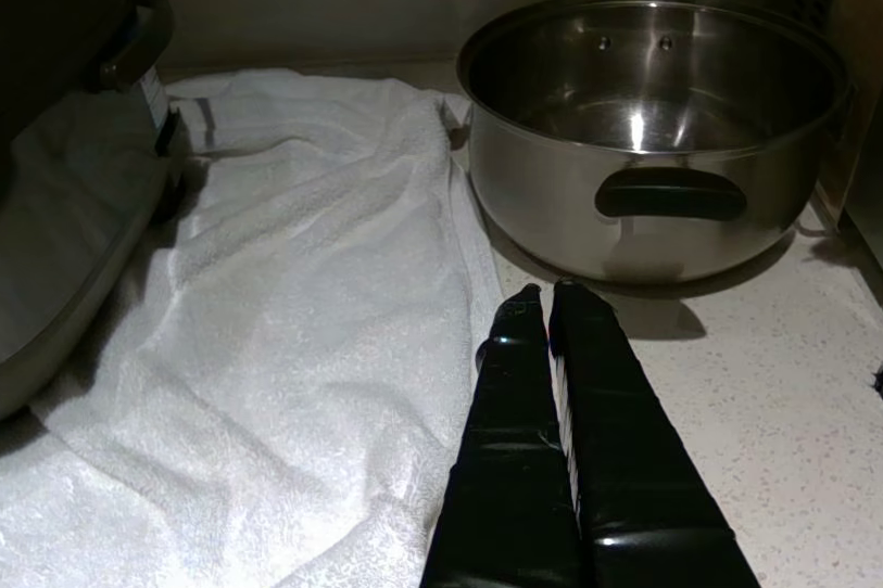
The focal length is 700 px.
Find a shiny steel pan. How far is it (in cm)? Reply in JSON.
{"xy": [654, 129], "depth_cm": 55.6}
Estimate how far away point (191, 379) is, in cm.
42.1
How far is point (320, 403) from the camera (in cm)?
39.8
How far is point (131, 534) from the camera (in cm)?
34.3
